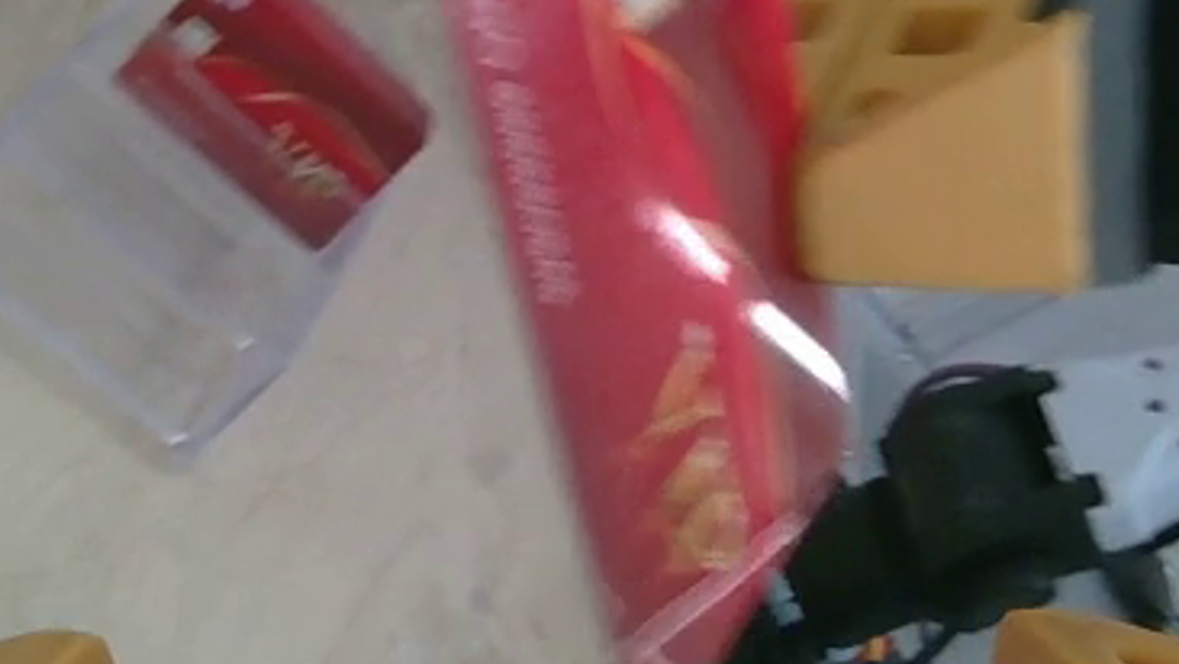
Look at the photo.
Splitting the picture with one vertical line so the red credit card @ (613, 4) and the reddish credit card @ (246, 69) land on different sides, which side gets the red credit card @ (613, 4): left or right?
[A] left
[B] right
B
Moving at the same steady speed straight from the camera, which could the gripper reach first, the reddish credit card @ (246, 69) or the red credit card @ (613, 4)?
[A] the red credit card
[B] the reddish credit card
A
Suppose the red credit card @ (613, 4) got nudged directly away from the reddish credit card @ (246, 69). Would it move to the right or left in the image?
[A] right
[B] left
A
